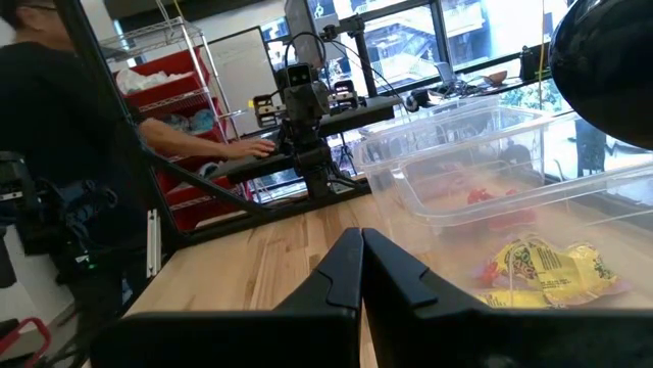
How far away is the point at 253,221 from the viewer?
772 millimetres

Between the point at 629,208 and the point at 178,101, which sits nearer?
the point at 629,208

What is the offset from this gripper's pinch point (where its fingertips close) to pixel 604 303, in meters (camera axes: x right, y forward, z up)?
(0.243, 0.198, -0.092)

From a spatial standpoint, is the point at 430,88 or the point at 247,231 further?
the point at 430,88

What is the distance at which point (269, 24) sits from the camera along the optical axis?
10.020ft

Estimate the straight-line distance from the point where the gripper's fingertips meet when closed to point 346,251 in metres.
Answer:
0.025

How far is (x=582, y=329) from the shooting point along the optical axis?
0.114 feet

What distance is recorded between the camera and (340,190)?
0.787 meters

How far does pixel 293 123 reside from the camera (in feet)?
1.901

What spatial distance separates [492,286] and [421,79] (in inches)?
146.67

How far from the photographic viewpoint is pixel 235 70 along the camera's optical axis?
2.873m

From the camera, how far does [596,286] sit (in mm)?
312

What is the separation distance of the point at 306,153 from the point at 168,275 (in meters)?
0.366

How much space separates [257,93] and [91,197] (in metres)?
2.315

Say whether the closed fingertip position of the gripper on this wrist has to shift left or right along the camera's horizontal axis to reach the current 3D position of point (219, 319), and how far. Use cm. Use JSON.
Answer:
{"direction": "left", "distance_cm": 2.2}

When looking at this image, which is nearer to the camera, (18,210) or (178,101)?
(18,210)

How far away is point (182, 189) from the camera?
2351mm

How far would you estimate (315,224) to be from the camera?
691 millimetres

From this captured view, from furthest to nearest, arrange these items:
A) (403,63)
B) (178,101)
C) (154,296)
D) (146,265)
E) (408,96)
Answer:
(403,63)
(408,96)
(178,101)
(146,265)
(154,296)

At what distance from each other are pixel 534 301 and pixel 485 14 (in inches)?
165.43

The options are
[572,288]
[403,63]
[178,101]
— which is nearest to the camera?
[572,288]

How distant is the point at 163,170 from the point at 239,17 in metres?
3.136

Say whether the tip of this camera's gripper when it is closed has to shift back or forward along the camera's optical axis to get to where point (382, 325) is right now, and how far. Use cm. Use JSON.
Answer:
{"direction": "back", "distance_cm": 3.0}

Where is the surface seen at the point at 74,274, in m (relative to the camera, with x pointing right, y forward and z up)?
(-0.607, 0.773, -0.211)

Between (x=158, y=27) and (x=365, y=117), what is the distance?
6.102 ft

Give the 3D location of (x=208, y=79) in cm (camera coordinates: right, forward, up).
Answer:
(-91.5, 243.8, 77.5)

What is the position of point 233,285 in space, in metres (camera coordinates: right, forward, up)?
(-0.161, 0.534, -0.163)
